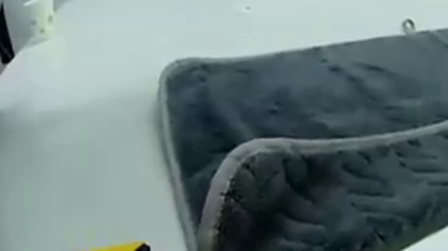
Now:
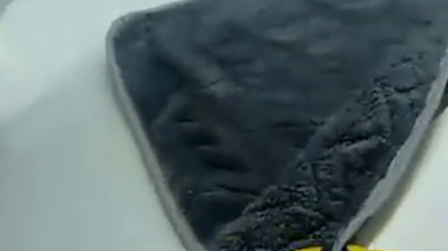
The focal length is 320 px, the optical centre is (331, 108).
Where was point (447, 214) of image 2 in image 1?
out of view
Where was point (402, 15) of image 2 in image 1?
[442, 119]
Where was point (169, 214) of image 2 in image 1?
out of view
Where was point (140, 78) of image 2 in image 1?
[186, 127]
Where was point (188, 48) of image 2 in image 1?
[237, 110]
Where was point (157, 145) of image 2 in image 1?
[191, 196]
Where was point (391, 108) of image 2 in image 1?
[414, 213]
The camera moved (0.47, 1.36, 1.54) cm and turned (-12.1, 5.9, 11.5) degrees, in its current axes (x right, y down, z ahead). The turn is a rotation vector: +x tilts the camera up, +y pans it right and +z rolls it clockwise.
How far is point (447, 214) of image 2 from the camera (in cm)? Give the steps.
Same point in image 1: out of view, so can't triangulate
Depth ≈ 14.0 cm
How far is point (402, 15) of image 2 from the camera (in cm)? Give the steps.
Same point in image 1: (442, 119)
Lens distortion: too large to triangulate
Depth ≈ 25.6 cm
